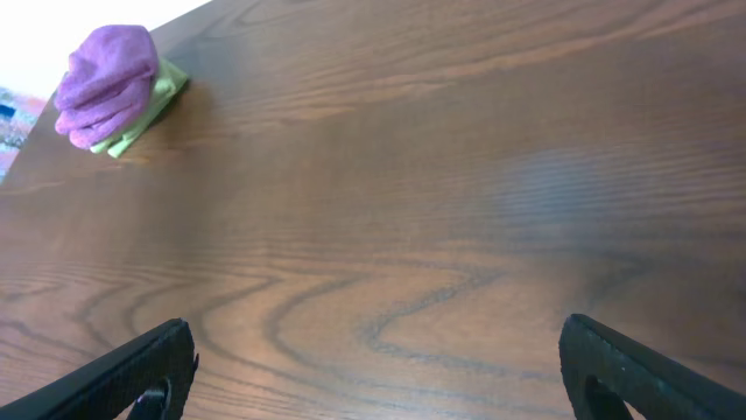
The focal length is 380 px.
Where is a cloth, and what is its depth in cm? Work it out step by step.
Location: (101, 98)
Edges: (84, 147), (128, 26)
Size in pixels = √((128 − 84)² + (147 − 26)²) = 129 px
Real size ≈ 18.9 cm
Distance from the camera = focal length × real size / size in pixels = 380 × 18.9 / 129 = 55.7 cm
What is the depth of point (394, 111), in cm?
36.6
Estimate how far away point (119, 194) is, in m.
0.538
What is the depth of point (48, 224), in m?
0.602
